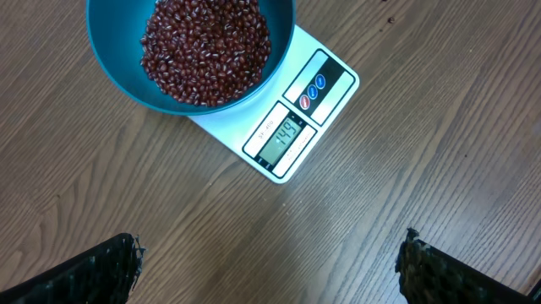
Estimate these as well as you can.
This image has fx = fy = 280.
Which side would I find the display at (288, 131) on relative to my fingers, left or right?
Right.
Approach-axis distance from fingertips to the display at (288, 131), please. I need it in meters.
0.210 m.
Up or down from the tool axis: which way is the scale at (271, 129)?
Down.
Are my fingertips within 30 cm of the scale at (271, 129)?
Yes.
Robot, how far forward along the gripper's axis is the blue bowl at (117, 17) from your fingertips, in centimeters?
20.3 cm.
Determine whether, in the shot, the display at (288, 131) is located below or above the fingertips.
Above.
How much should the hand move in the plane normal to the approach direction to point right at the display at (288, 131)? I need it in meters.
Right: 0.018 m, down: 0.039 m.
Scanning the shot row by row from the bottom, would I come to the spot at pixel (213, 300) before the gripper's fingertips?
Yes.
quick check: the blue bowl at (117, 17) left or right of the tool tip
Left.
